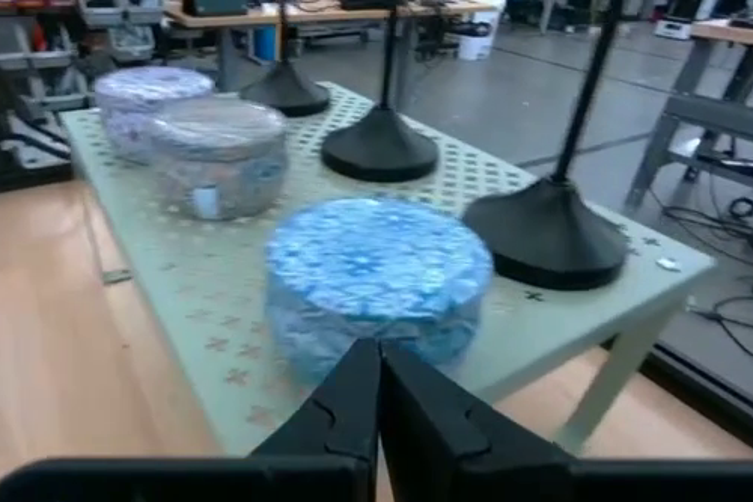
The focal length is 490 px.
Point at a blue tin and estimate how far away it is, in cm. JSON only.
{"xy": [378, 284], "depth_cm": 11.7}
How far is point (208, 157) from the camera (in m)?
0.195
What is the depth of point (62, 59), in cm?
182.7
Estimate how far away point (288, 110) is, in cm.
33.3
